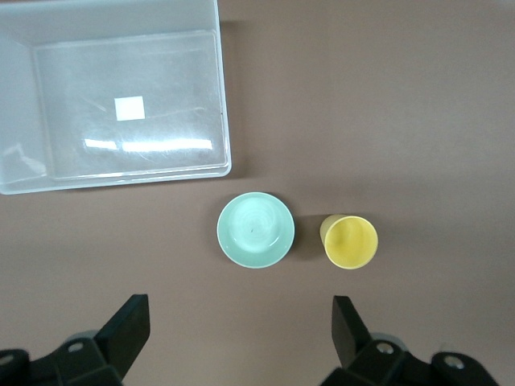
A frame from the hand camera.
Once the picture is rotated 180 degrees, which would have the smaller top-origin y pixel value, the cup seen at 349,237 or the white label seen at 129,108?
the cup
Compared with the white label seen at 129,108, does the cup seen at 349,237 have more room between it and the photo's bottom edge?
no
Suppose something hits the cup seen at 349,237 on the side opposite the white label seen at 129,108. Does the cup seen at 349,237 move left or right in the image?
left
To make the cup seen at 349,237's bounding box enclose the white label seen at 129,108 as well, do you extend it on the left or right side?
left
